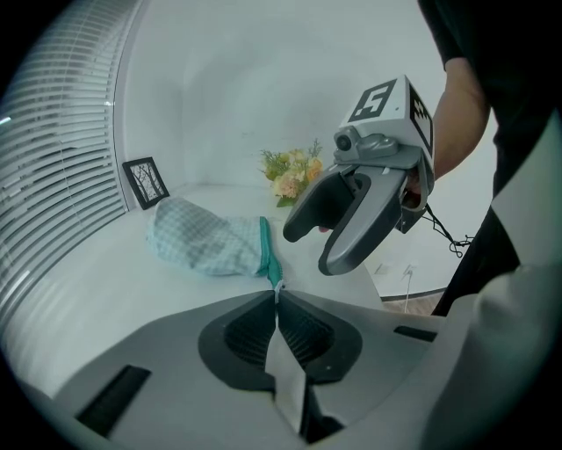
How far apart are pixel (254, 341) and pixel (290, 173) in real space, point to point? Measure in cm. It comes to 31.9 cm.
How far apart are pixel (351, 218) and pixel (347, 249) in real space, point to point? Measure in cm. It comes to 2.6 cm.
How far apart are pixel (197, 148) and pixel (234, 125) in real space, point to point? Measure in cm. It comes to 19.8 cm.
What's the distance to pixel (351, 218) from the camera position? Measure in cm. I'd say 8.8 cm.
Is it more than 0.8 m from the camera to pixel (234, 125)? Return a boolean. False
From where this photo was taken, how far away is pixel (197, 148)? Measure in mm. Maybe 465 mm.
